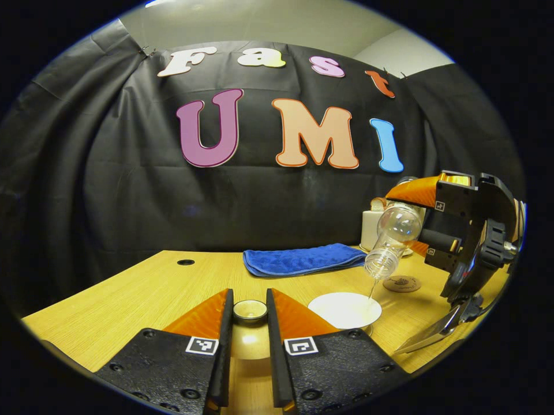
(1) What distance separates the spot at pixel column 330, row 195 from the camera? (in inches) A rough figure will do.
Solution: 26 inches.
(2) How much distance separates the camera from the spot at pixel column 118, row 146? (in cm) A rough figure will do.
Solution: 50 centimetres.
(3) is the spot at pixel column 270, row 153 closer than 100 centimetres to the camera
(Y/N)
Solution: Y.
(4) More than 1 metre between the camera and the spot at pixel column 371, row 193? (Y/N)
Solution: N.
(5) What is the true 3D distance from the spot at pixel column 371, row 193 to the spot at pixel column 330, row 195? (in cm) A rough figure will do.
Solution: 19 centimetres.
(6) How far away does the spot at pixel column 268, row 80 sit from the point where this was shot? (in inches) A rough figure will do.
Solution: 24 inches.
